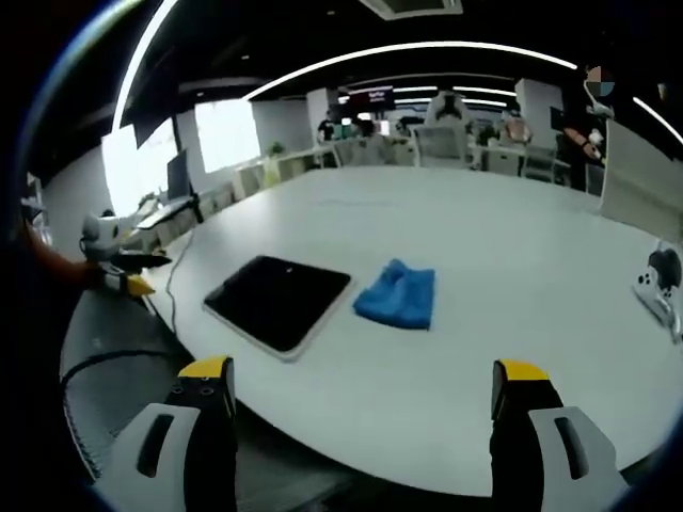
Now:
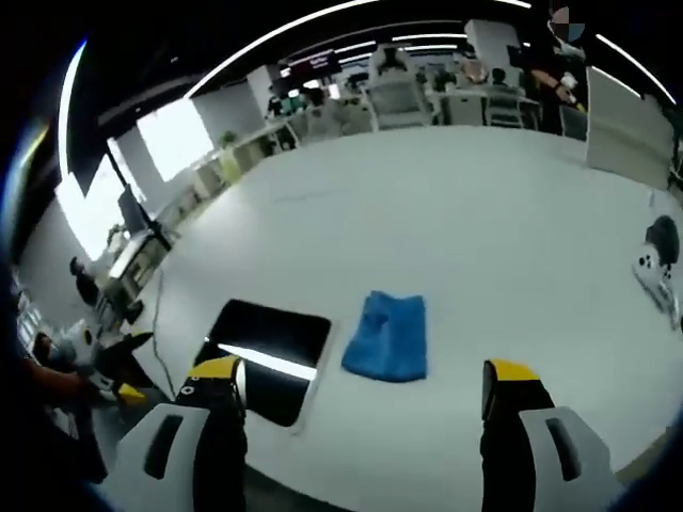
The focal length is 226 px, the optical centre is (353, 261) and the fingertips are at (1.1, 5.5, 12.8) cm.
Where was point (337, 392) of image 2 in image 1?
[344, 328]
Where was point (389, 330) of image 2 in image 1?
[402, 287]
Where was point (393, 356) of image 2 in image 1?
[403, 305]
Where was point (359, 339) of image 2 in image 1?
[373, 289]
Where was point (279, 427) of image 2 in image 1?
[274, 352]
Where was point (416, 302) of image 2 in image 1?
[429, 274]
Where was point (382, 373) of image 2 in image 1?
[390, 315]
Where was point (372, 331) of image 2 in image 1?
[387, 284]
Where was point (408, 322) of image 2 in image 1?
[419, 284]
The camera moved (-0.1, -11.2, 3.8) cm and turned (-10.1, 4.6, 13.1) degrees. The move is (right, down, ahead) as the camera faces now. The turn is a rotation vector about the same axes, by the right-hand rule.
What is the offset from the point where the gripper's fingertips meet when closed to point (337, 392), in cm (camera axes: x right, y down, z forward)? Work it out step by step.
Same point in image 1: (344, 328)
Lens distortion: too large to triangulate
Estimated depth ~ 22.9 cm
Right of the camera ~ -1.8 cm
Down from the camera ~ 15.1 cm
From the fingertips = (right, down, depth) - fingertips = (-1.8, 15.1, 22.9) - (1.1, 5.5, 12.8) = (-2.9, 9.6, 10.1) cm
Between the fingers? no
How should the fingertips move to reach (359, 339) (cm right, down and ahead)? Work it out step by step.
Same point in image 1: (373, 289)
Lens distortion: small
Without the rotation = (373, 289) rotated by (10.1, -4.6, -13.1) degrees = (356, 246)
Shift in y = 246 - 339 = -93 px
Pixels from centre = 246 - 261 = -15 px
Depth = (focal length * move down - pixels from centre * move ahead) / shift = (226 * (-11.2) - (-15) * 3.8) / (-93) = (-2531.2 - (-57)) / (-93) = -2474.2 / (-93) = 26.6 cm
Right of the camera ~ 0.7 cm
Down from the camera ~ 9.7 cm
From the fingertips = (right, down, depth) - fingertips = (0.7, 9.7, 26.6) - (1.1, 5.5, 12.8) = (-0.4, 4.2, 13.8) cm
Between the fingers? no
